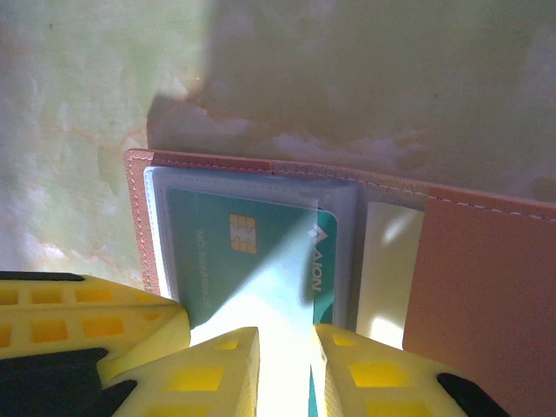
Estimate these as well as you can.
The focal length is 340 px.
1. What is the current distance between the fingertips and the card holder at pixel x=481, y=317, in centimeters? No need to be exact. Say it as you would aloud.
Five centimetres.
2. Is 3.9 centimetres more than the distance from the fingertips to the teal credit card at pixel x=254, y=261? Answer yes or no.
Yes.
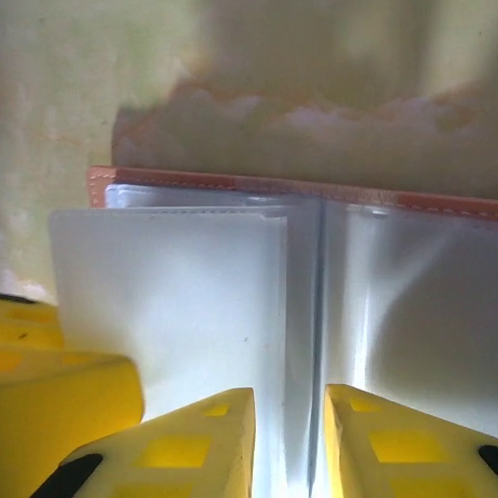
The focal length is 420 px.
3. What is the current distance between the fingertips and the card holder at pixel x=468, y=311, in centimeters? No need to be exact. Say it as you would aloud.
Four centimetres.
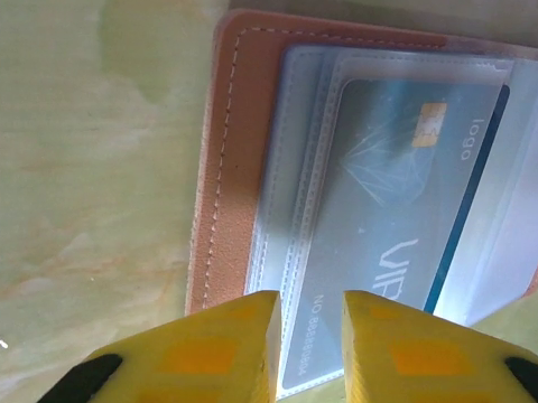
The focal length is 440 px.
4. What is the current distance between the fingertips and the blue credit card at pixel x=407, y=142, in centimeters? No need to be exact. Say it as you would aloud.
Four centimetres.
